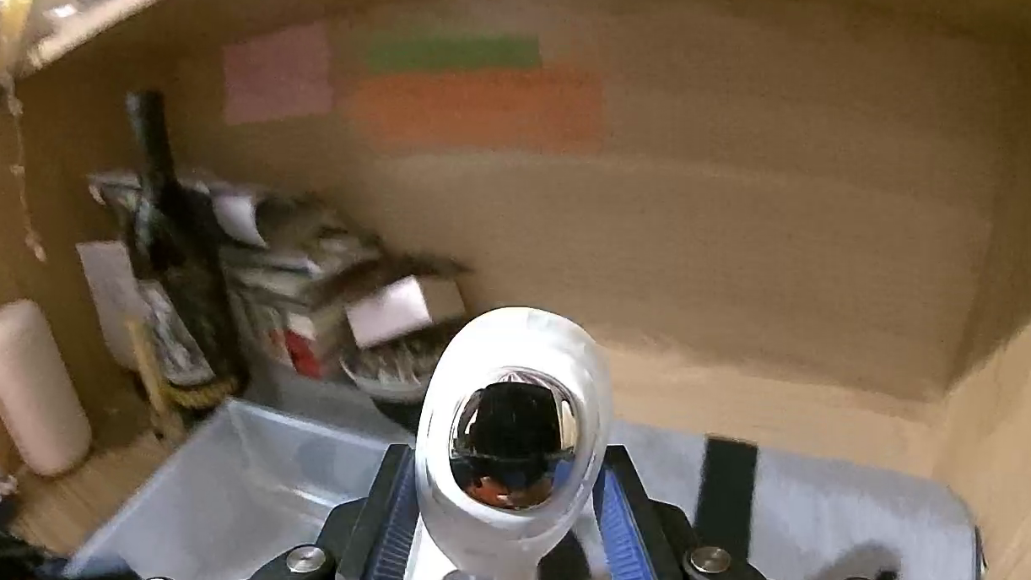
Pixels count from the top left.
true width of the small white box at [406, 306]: 4.0 cm
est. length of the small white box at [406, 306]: 9.5 cm
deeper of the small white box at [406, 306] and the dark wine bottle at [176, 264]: the small white box
